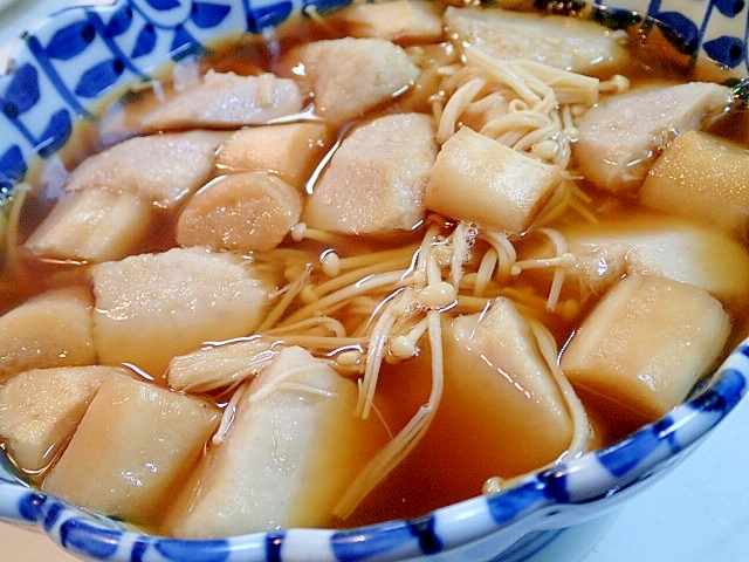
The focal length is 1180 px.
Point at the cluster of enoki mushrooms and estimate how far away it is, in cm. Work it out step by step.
Position in the image: (432, 264)
Edge pixels: (218, 443), (579, 77)
Span in the image = √((579 − 218)² + (443 − 77)²) = 514 px
Physical span ≈ 11.6 cm
Depth = focal length × physical span / span in the image = 1180 × 11.6 / 514 = 26.6 cm
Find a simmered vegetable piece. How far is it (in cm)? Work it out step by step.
Position in the image: (280, 454)
Edge pixels: (198, 536), (352, 382)
Span in the image = √((352 − 198)² + (536 − 382)²) = 218 px
Physical span ≈ 4.3 cm
Depth = focal length × physical span / span in the image = 1180 × 4.3 / 218 = 23.3 cm
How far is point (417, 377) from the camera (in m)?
0.25
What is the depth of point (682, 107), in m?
0.28
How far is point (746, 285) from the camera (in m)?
0.25
